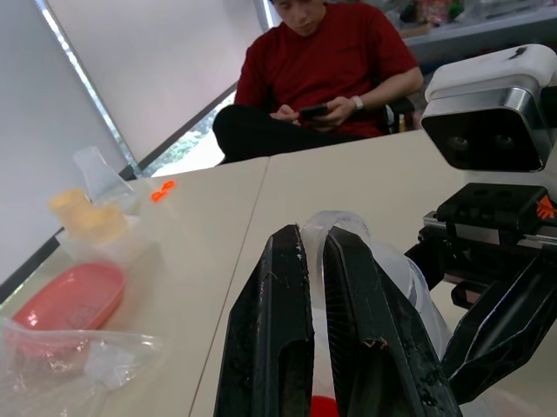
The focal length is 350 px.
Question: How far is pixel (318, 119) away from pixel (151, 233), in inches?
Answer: 23.3 in

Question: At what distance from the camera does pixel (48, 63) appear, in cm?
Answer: 81.3 cm

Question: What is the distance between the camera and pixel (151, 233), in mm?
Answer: 578 mm

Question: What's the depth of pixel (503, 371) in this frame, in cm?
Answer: 10.7 cm

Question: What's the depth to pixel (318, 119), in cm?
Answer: 97.1 cm

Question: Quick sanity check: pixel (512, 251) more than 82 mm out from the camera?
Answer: yep

